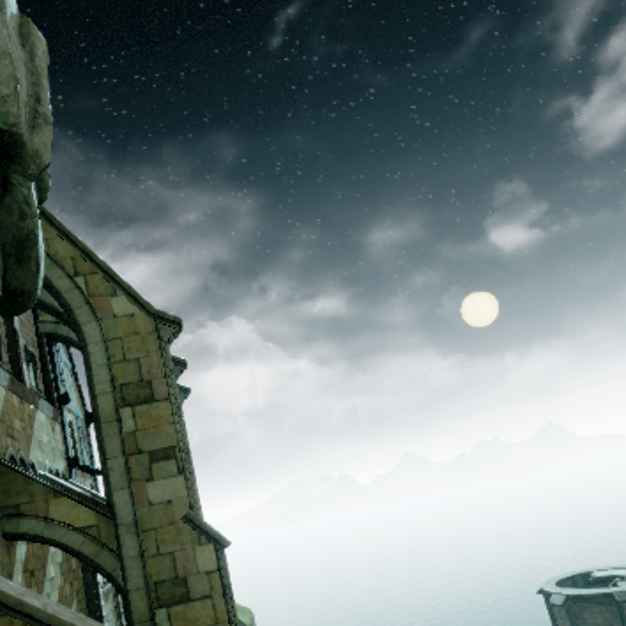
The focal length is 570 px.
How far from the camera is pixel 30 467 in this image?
1699cm

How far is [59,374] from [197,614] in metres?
14.3

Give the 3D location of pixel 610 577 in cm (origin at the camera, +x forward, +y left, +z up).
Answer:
(3410, -1761, -1606)

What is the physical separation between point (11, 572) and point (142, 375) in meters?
6.18

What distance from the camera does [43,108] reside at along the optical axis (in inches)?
406

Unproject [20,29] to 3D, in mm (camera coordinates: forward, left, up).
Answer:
(10613, 5381, 5043)

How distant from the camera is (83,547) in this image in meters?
13.3

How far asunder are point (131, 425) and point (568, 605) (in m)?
28.7

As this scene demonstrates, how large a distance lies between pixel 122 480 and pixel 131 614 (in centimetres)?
341

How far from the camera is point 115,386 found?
14882 millimetres

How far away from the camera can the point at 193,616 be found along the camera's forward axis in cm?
1319

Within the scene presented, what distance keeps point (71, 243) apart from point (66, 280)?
3.86 feet

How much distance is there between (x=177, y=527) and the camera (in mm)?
13897

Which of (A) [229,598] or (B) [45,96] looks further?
(A) [229,598]

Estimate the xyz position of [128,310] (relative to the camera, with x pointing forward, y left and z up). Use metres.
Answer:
(15.77, 5.33, -0.01)

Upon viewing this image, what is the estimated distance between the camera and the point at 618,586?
31.8 meters

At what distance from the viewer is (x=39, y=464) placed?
58.7ft

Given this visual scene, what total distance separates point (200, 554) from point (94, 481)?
15226 millimetres

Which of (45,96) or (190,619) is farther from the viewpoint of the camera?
(190,619)

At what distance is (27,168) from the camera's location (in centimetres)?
982
